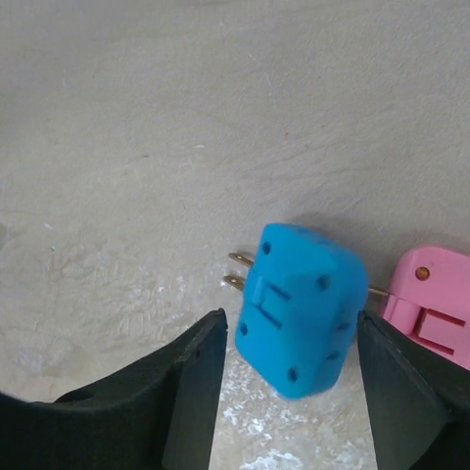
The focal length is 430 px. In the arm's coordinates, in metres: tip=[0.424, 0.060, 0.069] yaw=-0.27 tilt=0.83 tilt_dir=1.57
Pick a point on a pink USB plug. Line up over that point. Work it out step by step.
Pink USB plug: pixel (464, 304)
Spot straight below the gripper: (307, 306)
Gap right in the image ~ 0.060 m
Gap up in the image ~ 0.001 m
Image right, in the arm's axes = (cos(yaw), sin(yaw)) = (cos(-0.27), sin(-0.27)) = (0.964, -0.267)
Image up, in the arm's axes = (-sin(yaw), cos(yaw)) = (0.267, 0.964)
Move = gap right * image right + gap up * image up = 0.060 * (0.964, -0.267) + 0.001 * (0.267, 0.964) = (0.058, -0.015) m
Goal = tip + move = (0.424, 0.060) + (0.058, -0.015) = (0.482, 0.045) m
Length of the move = sqrt(0.058**2 + (-0.015)**2) = 0.060 m
Lined up already (within 0.02 m)? 0.060 >= 0.02, so no
